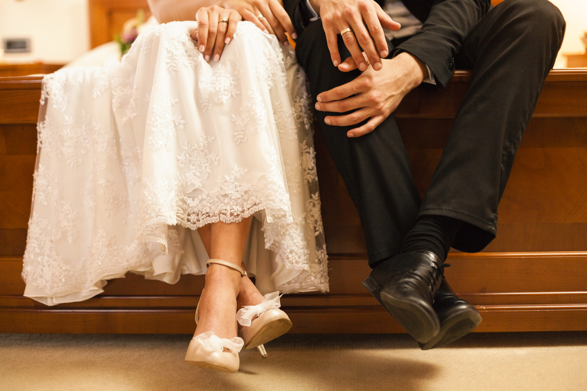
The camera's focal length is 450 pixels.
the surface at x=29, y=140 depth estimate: 102 centimeters
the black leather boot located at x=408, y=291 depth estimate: 69 centimeters
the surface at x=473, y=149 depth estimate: 80 centimeters
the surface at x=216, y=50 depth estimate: 88 centimeters
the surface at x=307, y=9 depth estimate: 101 centimeters
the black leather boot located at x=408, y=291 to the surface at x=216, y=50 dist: 57 centimeters
